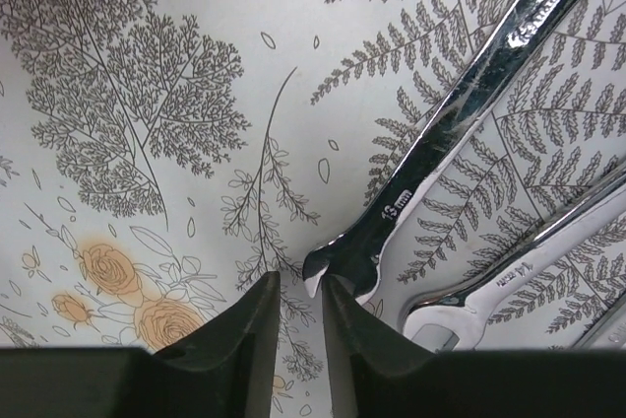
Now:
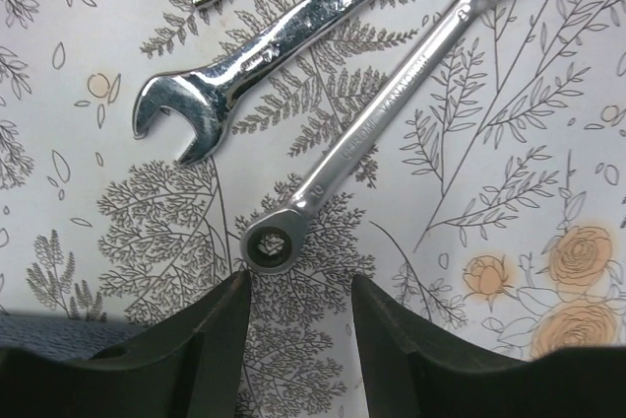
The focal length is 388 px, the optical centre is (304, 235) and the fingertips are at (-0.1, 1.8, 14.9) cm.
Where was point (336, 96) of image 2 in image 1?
[595, 279]
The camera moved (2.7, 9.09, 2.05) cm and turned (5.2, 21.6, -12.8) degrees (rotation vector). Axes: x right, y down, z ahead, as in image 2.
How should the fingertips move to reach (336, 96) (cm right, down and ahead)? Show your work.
In image 1: (595, 279)
Lens distortion: small
Corrected for the turn = (595, 279) rotated by (-5.2, -21.6, 12.8) degrees = (397, 344)
Parallax in y = 344 - 96 = 248 px
Pixels from centre = 344 - 235 = 109 px
Depth = (focal length * move down - pixels from centre * move ahead) / parallax = (388 * 9.09 - 109 * 2.05) / 248 = (3526.92 - 223.45) / 248 = 3303.47 / 248 = 13.3 cm
Right of the camera = (x - centre x) * depth / focal length = (336 - 304) * 13.3 / 388 = 1.1 cm
Down from the camera = (y - centre y) * depth / focal length = (96 - 235) * 13.3 / 388 = -4.8 cm
Offset = (right, down, depth) - fingertips = (1.1, -4.8, 13.3) - (-0.1, 1.8, 14.9) = (1.2, -6.6, -1.6) cm
Would closing now pinch that exact spot? no
